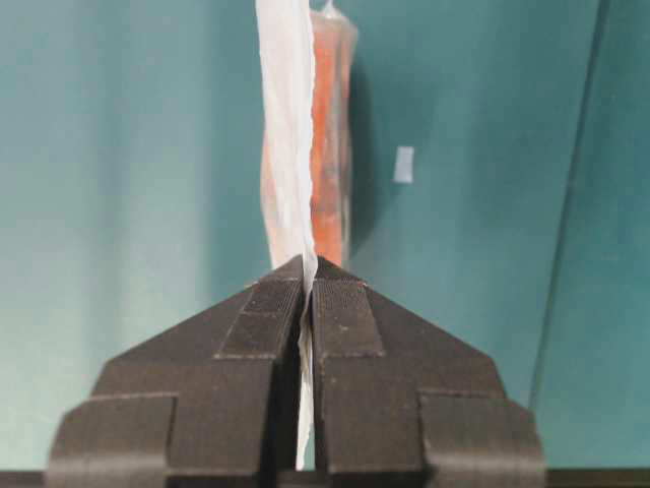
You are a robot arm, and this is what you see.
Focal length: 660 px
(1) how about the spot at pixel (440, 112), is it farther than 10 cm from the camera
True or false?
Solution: true
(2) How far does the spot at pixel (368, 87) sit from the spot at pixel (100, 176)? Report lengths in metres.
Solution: approx 0.142 m
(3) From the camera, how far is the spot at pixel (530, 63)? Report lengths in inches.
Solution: It's roughly 12.5 in from the lens.
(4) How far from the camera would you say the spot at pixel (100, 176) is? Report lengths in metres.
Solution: 0.336 m or so.
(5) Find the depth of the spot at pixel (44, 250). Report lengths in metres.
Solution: The camera is 0.350 m from the spot at pixel (44, 250).
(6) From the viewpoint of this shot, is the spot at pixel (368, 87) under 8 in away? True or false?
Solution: false
